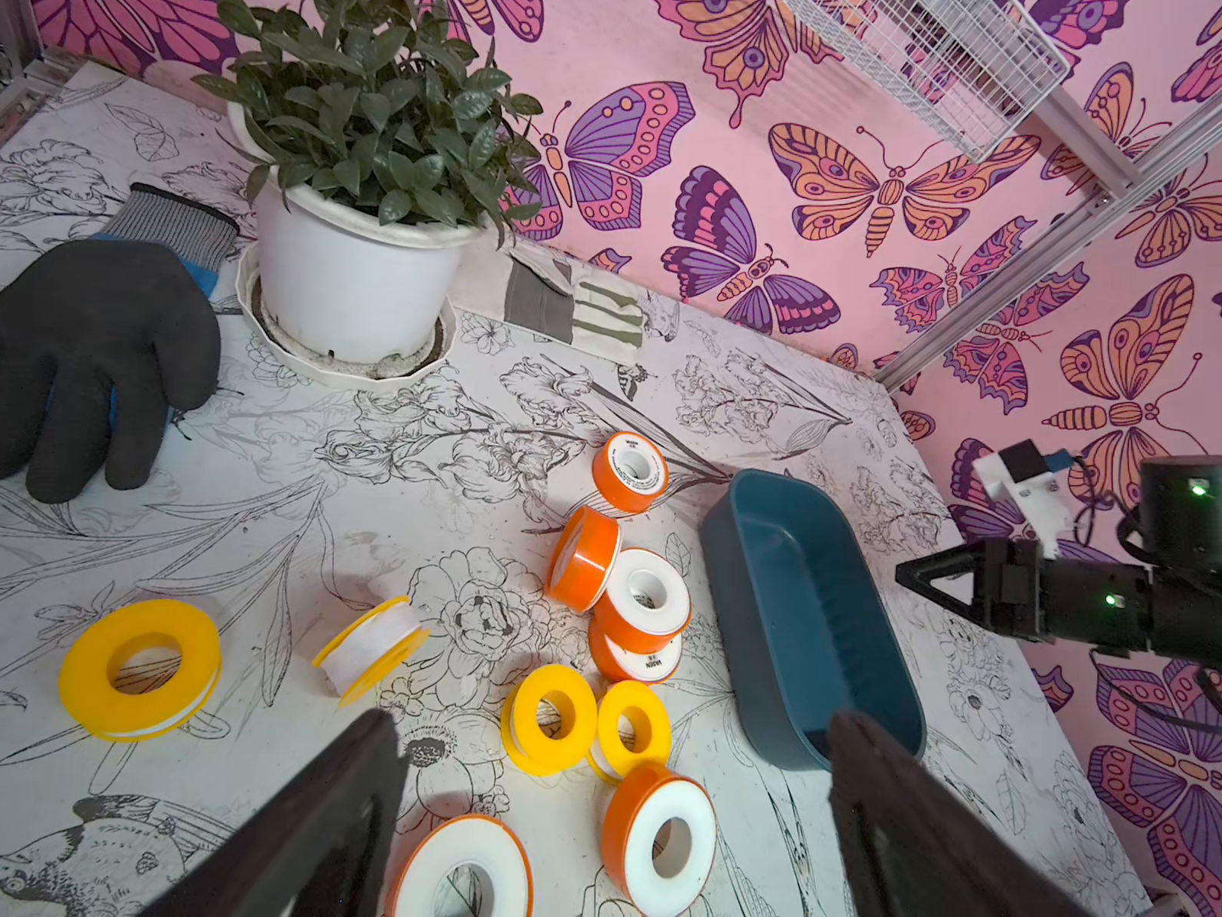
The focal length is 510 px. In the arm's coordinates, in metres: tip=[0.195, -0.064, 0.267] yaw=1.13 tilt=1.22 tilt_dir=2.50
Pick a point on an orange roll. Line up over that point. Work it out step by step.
Orange roll: at (470, 856)
Going straight down, the gripper lands at: (379, 853)
Error right in the picture ~ 0.043 m
Error up in the picture ~ -0.002 m
Picture right, in the arm's axes = (cos(yaw), sin(yaw)) = (cos(1.13), sin(1.13)) = (0.427, 0.904)
Picture up, in the arm's axes = (-sin(yaw), cos(yaw)) = (-0.904, 0.427)
Move = error right * picture right + error up * picture up = 0.043 * (0.427, 0.904) + (-0.002) * (-0.904, 0.427) = (0.020, 0.038) m
Target = tip + move = (0.195, -0.064) + (0.020, 0.038) = (0.215, -0.026) m
Distance to move = sqrt(0.020**2 + 0.038**2) = 0.043 m
Lined up before moving (within 0.02 m)? 0.043 >= 0.02, so no
